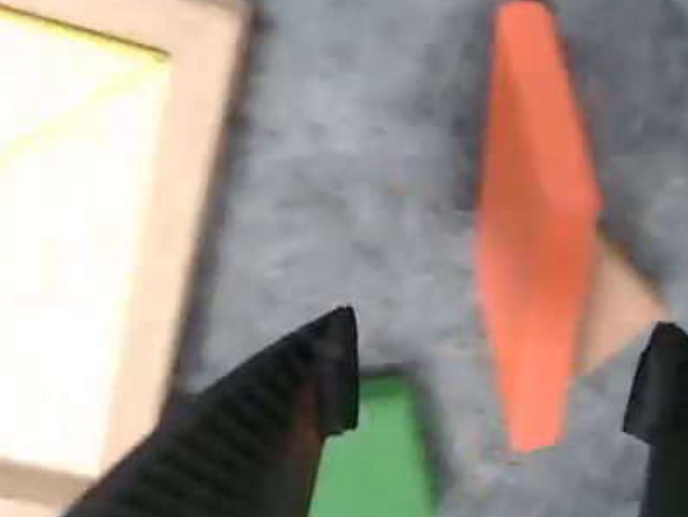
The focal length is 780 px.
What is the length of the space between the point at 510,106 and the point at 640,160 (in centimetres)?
3.6

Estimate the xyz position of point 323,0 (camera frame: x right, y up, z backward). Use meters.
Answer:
(-0.004, 0.043, -0.129)

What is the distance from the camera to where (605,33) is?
12.6 cm

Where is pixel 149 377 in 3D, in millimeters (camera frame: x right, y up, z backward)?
(-37, -23, -157)

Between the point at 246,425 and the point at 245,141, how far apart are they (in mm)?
58

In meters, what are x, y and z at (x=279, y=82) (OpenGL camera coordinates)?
(-0.011, 0.031, -0.137)

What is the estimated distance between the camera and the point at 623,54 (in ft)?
0.416

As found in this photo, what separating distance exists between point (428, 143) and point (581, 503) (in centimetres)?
9.0

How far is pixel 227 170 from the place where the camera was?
0.146m

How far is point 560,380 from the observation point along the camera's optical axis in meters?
0.116

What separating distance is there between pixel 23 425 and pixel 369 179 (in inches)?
3.67

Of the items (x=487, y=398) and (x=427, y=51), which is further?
(x=487, y=398)

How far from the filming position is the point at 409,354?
160 millimetres

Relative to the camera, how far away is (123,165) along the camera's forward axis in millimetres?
143

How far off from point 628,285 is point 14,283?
0.115 meters

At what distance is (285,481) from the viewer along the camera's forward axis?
99 millimetres

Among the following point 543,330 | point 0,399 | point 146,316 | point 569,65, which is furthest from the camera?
point 0,399

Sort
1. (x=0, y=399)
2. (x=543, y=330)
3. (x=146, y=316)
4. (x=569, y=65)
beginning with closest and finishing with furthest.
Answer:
(x=543, y=330)
(x=569, y=65)
(x=146, y=316)
(x=0, y=399)

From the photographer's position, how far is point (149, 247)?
0.144 metres

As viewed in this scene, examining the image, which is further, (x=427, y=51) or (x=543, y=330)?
(x=427, y=51)

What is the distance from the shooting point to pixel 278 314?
0.159 meters

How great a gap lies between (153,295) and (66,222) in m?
0.021
